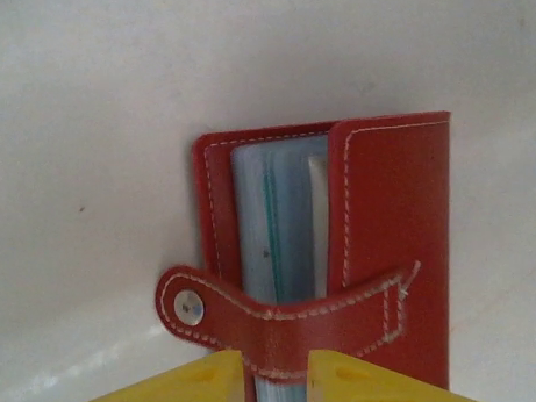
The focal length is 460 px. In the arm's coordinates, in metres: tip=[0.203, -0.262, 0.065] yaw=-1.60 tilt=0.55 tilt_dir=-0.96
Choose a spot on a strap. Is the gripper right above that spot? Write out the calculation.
Strap: at (302, 314)
Going straight down, the gripper lands at: (233, 330)
Offset right in the picture ≈ 0.013 m
Offset up in the picture ≈ 0.005 m
Picture right, in the arm's axes = (cos(yaw), sin(yaw)) = (cos(-1.60), sin(-1.60)) = (-0.029, -1.000)
Picture up, in the arm's axes = (-sin(yaw), cos(yaw)) = (1.000, -0.029)
Move = offset right * picture right + offset up * picture up = 0.013 * (-0.029, -1.000) + 0.005 * (1.000, -0.029) = (0.005, -0.013) m
New position = tip + move = (0.203, -0.262) + (0.005, -0.013) = (0.208, -0.275) m
Length of the move = sqrt(0.005^2 + (-0.013)^2) = 0.014 m
Lined up (within 0.02 m)? 0.014 < 0.02, so yes
